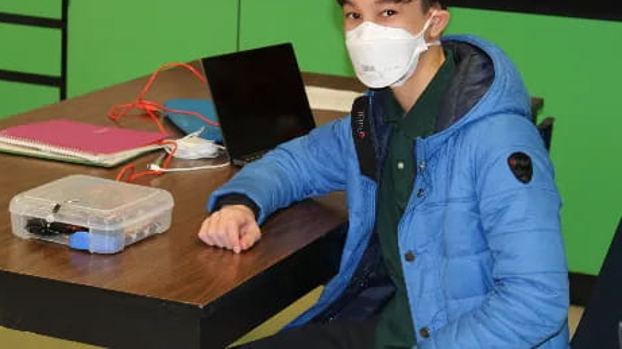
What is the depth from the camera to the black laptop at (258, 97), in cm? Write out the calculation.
Opposite edges: (224, 53), (254, 160)
Real size across the view ≈ 22.6 cm
Size in pixels = sqrt((254 - 224)^2 + (160 - 53)^2) = 111 px
Focal length ≈ 1310 px
Depth = focal length * real size / size in pixels = 1310 * 22.6 / 111 = 266.7 cm
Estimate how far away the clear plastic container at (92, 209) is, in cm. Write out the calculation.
Opposite edges: (11, 199), (168, 228)
Real size across the view ≈ 24.7 cm
Size in pixels = sqrt((168 - 11)^2 + (228 - 199)^2) = 160 px
Depth = focal length * real size / size in pixels = 1310 * 24.7 / 160 = 202.2 cm
